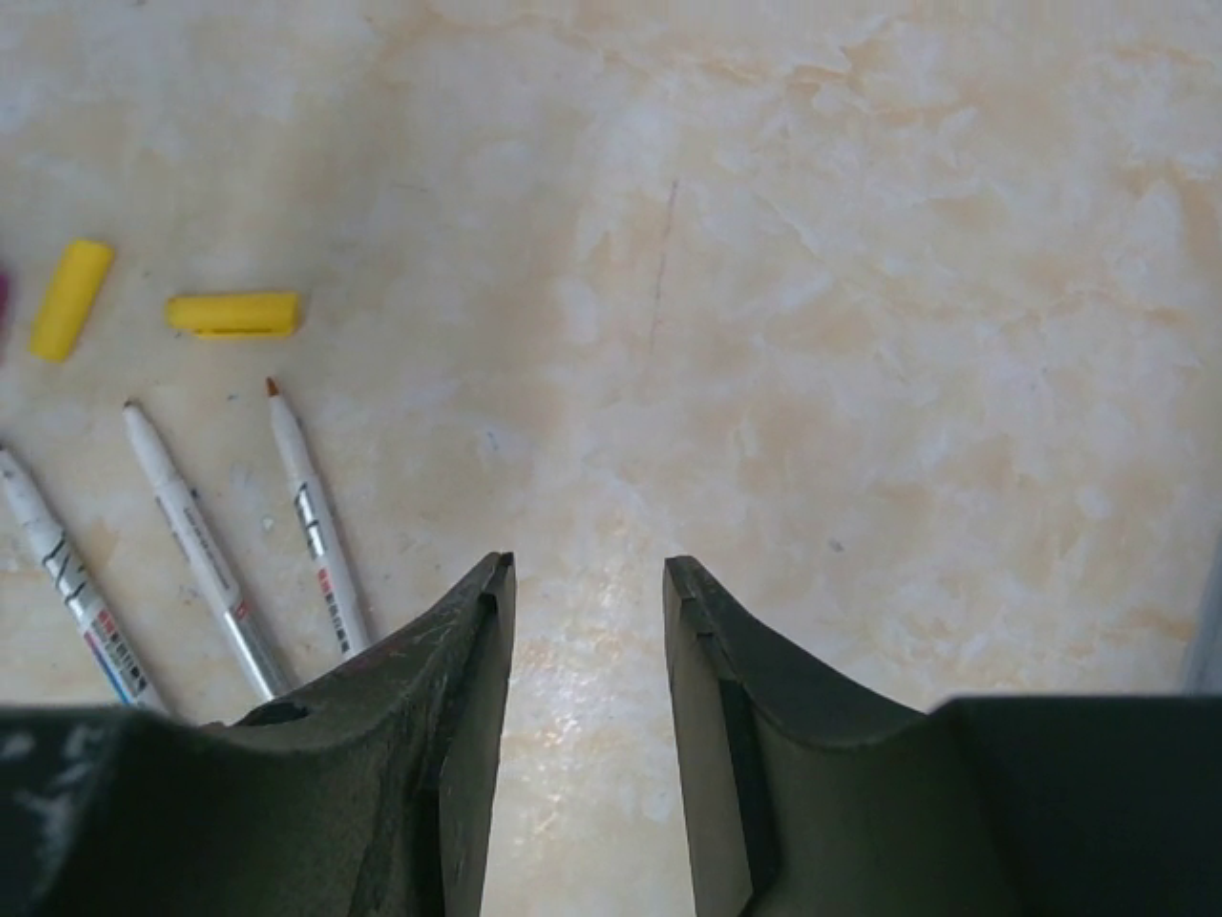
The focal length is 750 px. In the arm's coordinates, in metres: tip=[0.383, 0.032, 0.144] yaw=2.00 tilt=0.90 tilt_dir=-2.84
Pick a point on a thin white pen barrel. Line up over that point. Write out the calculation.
Thin white pen barrel: pixel (316, 520)
Spot straight below the gripper: (538, 526)
Error right in the image ≈ -0.077 m
Error up in the image ≈ 0.002 m
Image right, in the arm's axes = (cos(yaw), sin(yaw)) = (cos(2.00), sin(2.00)) = (-0.416, 0.909)
Image up, in the arm's axes = (-sin(yaw), cos(yaw)) = (-0.909, -0.416)
Move = error right × image right + error up × image up = -0.077 × (-0.416, 0.909) + 0.002 × (-0.909, -0.416) = (0.030, -0.071) m
Target = tip + move = (0.383, 0.032) + (0.030, -0.071) = (0.413, -0.039) m
Distance to move = √(0.030² + (-0.071)²) = 0.077 m
Lined up before moving (within 0.02 m)? 0.077 ≥ 0.02, so no
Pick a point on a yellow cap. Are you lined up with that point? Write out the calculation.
Yellow cap: pixel (86, 258)
Spot straight below the gripper: (538, 526)
Error right in the image ≈ -0.148 m
Error up in the image ≈ 0.088 m
Image right, in the arm's axes = (cos(yaw), sin(yaw)) = (cos(2.00), sin(2.00)) = (-0.416, 0.909)
Image up, in the arm's axes = (-sin(yaw), cos(yaw)) = (-0.909, -0.416)
Move = error right × image right + error up × image up = -0.148 × (-0.416, 0.909) + 0.088 × (-0.909, -0.416) = (-0.018, -0.171) m
Target = tip + move = (0.383, 0.032) + (-0.018, -0.171) = (0.365, -0.139) m
Distance to move = √((-0.018)² + (-0.171)²) = 0.172 m
Lined up (within 0.02 m)? 0.172 ≥ 0.02, so no
